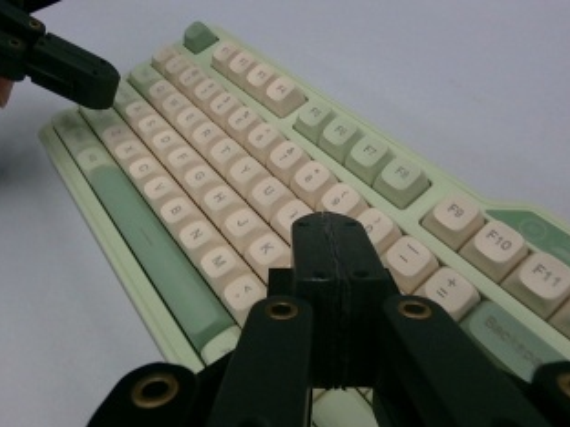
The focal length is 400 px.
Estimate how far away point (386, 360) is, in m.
0.069
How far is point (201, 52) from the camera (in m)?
0.269
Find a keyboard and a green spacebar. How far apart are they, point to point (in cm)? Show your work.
Keyboard: pixel (221, 152), depth ≈ 20.5 cm
Green spacebar: pixel (198, 311), depth ≈ 15.9 cm
Offset across the image ≈ 7.1 cm
Depth offset = 20.5 − 15.9 = 4.6 cm
Distance = √(offset across the image² + depth offset²) = √(7.1² + 4.6²) = 8.5 cm
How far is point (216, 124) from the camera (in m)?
0.222
